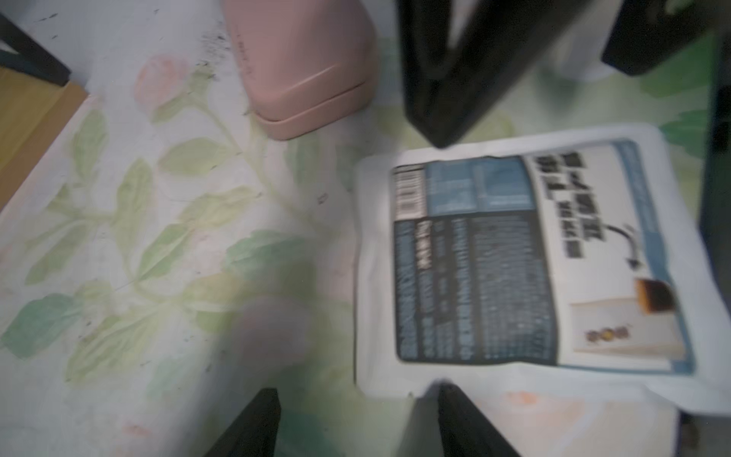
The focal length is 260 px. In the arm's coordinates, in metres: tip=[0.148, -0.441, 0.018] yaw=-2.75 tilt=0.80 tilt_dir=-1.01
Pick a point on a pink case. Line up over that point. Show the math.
Pink case: pixel (303, 43)
Going straight down, the gripper lands at: (360, 386)
Gap right in the picture ≈ -0.021 m
Gap up in the picture ≈ 0.137 m
Picture right, in the arm's axes = (cos(yaw), sin(yaw)) = (cos(-2.75), sin(-2.75)) = (-0.924, -0.382)
Picture up, in the arm's axes = (-sin(yaw), cos(yaw)) = (0.382, -0.924)
Move = gap right * picture right + gap up * picture up = -0.021 * (-0.924, -0.382) + 0.137 * (0.382, -0.924) = (0.072, -0.119) m
Target = tip + move = (0.148, -0.441) + (0.072, -0.119) = (0.220, -0.560) m
Length of the move = sqrt(0.072^2 + (-0.119)^2) = 0.139 m
Lined up already (within 0.02 m)? 0.139 >= 0.02, so no
